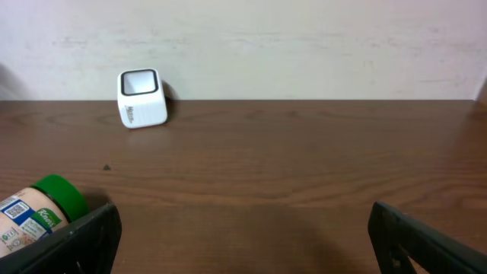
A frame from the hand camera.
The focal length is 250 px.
With the camera's rightward direction counted as positive, is the sideways correction the gripper needs to line up with the jar at (x=48, y=205) negative or positive?

Negative

Which direction in the picture, right or left, would the barcode at (x=19, y=208) travel if it were pushed directly toward the gripper?

Right

